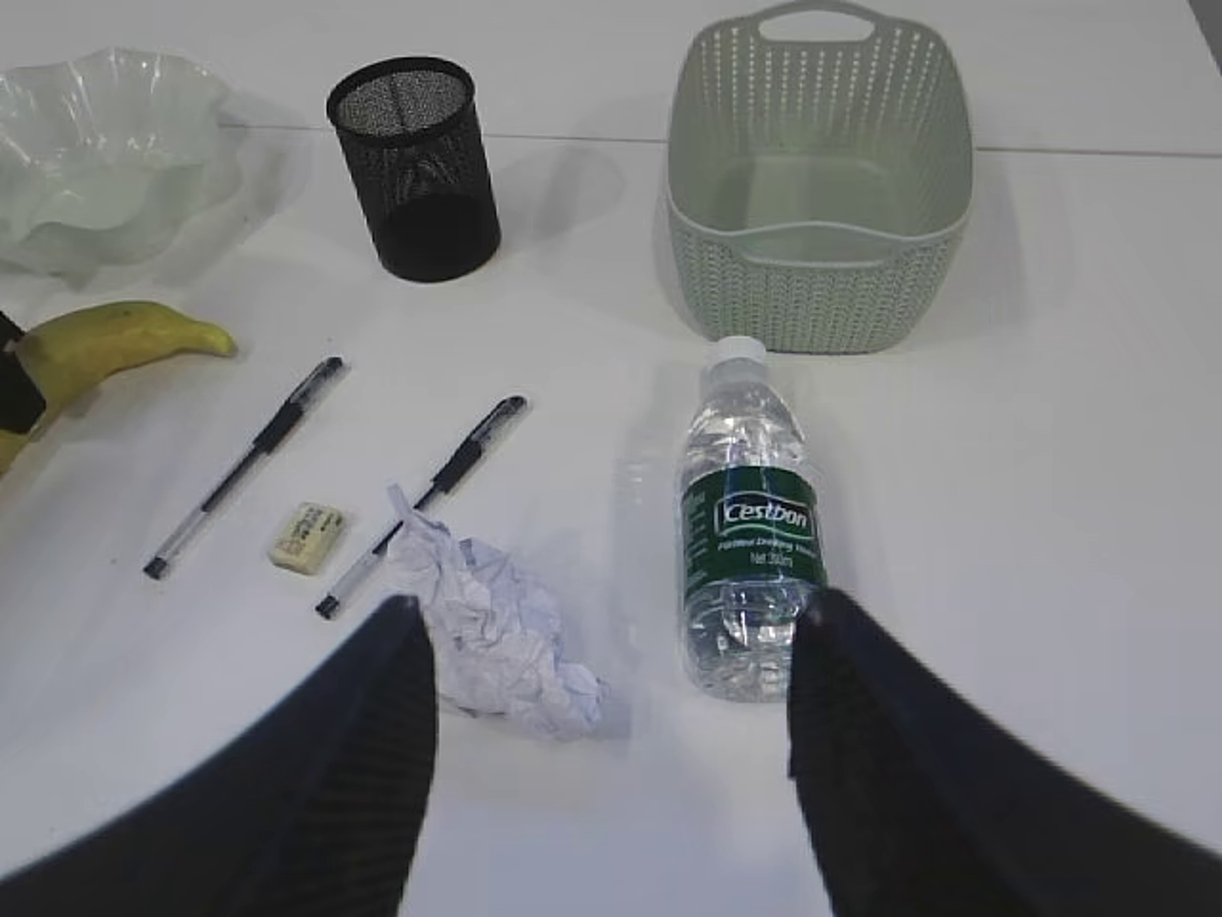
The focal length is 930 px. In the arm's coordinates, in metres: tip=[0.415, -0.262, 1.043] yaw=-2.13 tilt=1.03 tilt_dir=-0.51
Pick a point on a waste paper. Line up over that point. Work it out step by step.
Waste paper: pixel (499, 619)
Going straight down, the gripper lands at: (652, 910)
Error right in the image ≈ -0.054 m
Error up in the image ≈ 0.096 m
Image right, in the arm's axes = (cos(yaw), sin(yaw)) = (cos(-2.13), sin(-2.13)) = (-0.531, -0.848)
Image up, in the arm's axes = (-sin(yaw), cos(yaw)) = (0.848, -0.531)
Move = error right × image right + error up × image up = -0.054 × (-0.531, -0.848) + 0.096 × (0.848, -0.531) = (0.110, -0.005) m
Goal = tip + move = (0.415, -0.262) + (0.110, -0.005) = (0.525, -0.267) m
Length of the move = √(0.110² + (-0.005)²) = 0.110 m
Lined up to begin with (within 0.02 m)? 0.110 ≥ 0.02, so no
